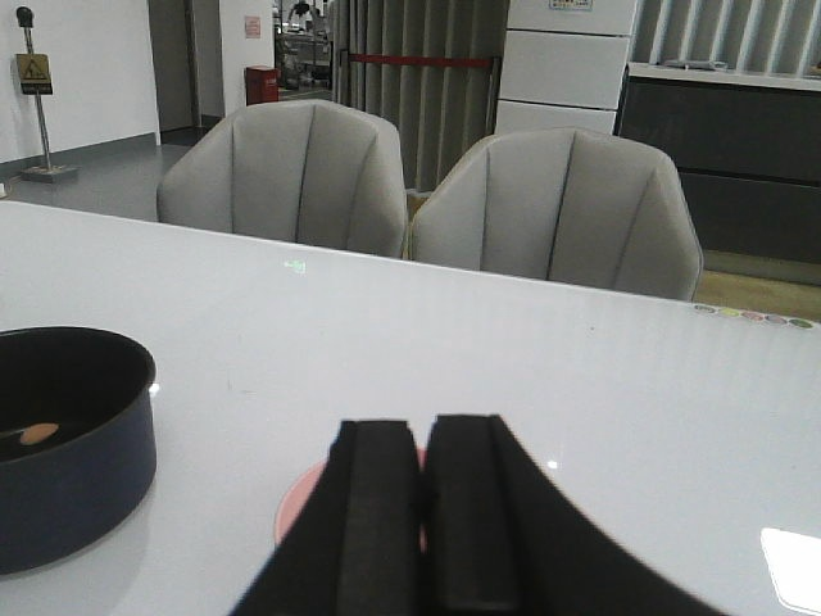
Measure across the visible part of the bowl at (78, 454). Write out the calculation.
Real span ≈ 16.4 cm
Edges: (78, 327), (78, 549)
Span in the image = 549 - 327 = 222 px
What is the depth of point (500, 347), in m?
0.69
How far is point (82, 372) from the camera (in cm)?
49.4
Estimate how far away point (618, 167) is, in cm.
110.3
